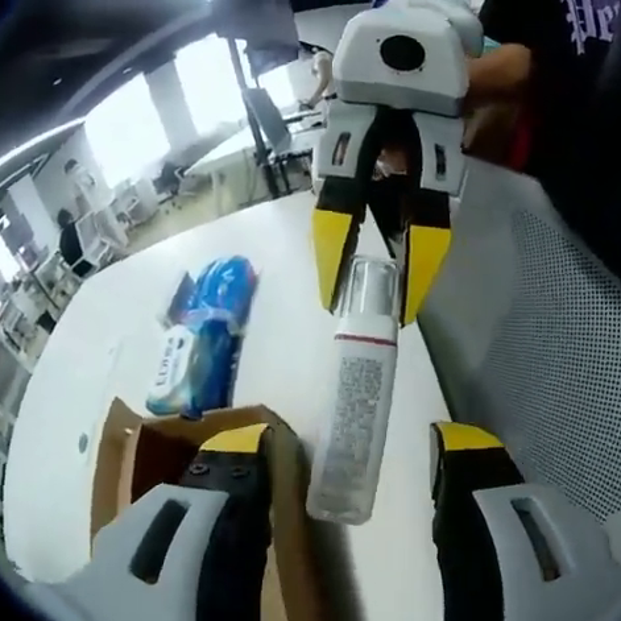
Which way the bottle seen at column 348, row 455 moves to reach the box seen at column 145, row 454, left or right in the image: left.
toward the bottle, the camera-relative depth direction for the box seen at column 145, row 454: closer
